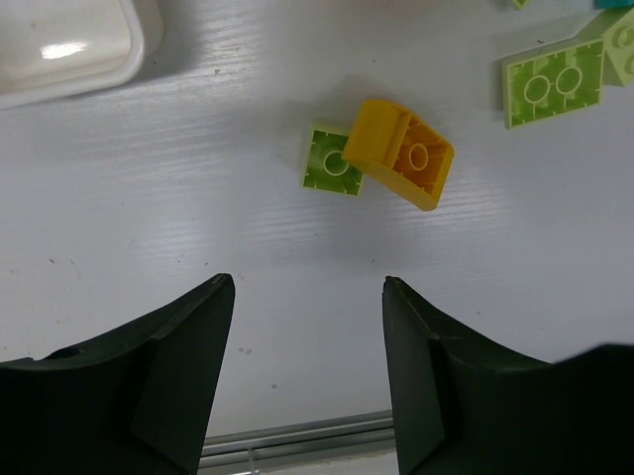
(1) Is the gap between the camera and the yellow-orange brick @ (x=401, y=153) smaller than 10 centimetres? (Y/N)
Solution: N
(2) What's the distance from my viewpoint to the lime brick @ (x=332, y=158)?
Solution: 20 centimetres
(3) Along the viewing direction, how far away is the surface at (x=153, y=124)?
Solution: 20 centimetres
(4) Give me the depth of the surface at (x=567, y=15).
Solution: 19 centimetres
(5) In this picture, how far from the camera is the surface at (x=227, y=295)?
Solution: 14 centimetres
